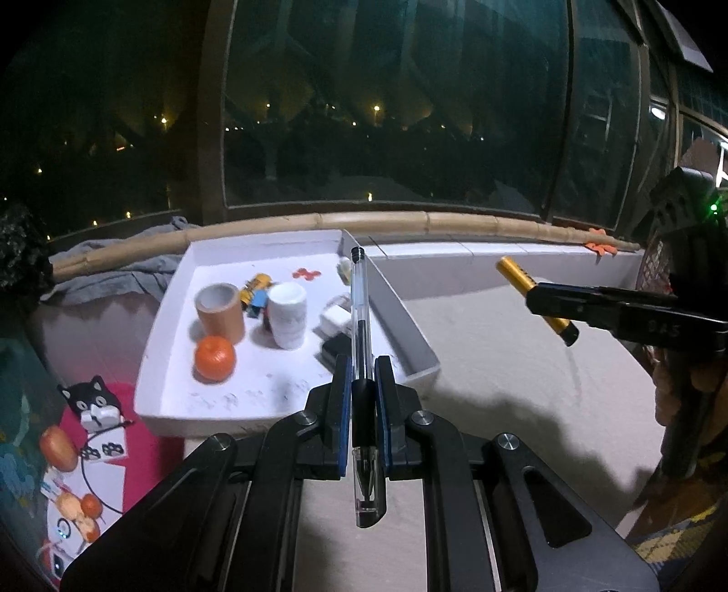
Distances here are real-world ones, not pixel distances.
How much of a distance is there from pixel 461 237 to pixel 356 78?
39.6 cm

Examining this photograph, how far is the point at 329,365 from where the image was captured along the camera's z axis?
262 millimetres

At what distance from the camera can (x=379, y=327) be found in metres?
0.32

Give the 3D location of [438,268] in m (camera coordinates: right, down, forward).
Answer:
(0.152, -0.059, 0.532)

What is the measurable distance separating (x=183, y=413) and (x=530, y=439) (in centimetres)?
31.2

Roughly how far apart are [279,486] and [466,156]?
0.68 meters

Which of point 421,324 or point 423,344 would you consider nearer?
point 423,344

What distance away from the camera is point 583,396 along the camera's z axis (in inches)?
9.31

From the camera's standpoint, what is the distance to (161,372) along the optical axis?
212mm

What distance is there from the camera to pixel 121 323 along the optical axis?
366 mm

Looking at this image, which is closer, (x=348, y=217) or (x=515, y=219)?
(x=348, y=217)

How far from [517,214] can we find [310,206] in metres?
0.55

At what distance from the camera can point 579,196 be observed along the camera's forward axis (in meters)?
0.75

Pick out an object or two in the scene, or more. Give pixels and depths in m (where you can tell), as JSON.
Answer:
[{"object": "grey cloth", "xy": [140, 282], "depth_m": 0.346}, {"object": "bamboo rail", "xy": [409, 223], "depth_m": 0.502}, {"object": "lighter", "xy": [523, 281], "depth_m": 0.166}, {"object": "white tray", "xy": [159, 328], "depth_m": 0.227}, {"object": "clear ballpoint pen", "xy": [359, 314]}, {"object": "white cup", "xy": [287, 314], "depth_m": 0.246}]

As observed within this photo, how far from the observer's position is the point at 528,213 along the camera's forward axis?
2.277 ft

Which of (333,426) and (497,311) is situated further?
(497,311)

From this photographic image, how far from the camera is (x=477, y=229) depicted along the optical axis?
1.847ft

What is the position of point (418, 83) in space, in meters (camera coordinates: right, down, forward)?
(0.119, -0.437, 0.437)
